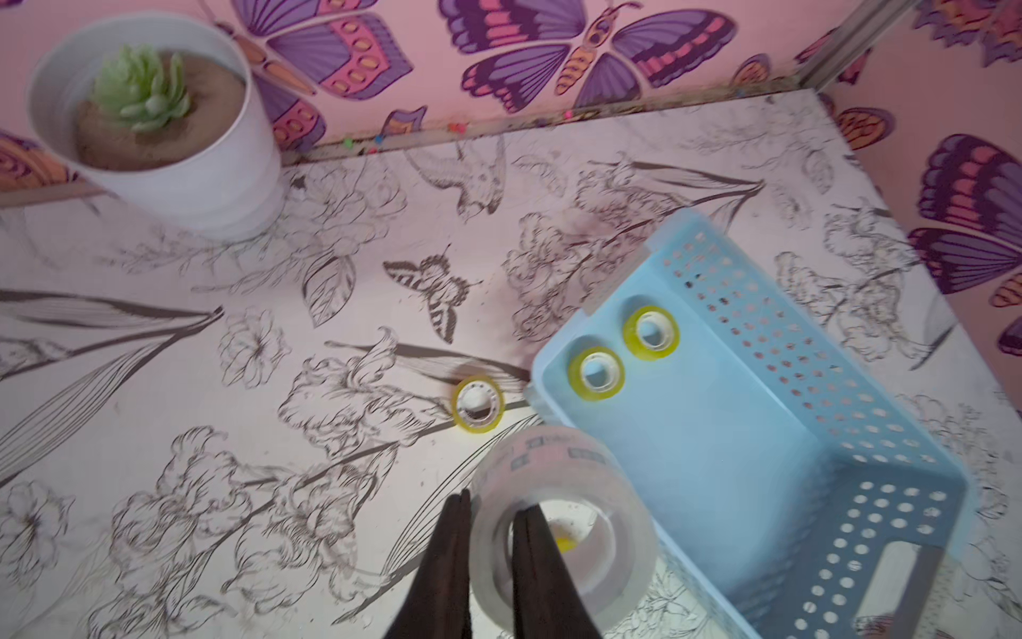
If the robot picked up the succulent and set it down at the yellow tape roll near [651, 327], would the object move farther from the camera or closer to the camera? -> Farther
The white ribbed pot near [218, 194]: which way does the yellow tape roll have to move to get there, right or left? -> Left
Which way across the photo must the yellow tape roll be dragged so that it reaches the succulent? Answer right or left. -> Left
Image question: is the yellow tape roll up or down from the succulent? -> Down
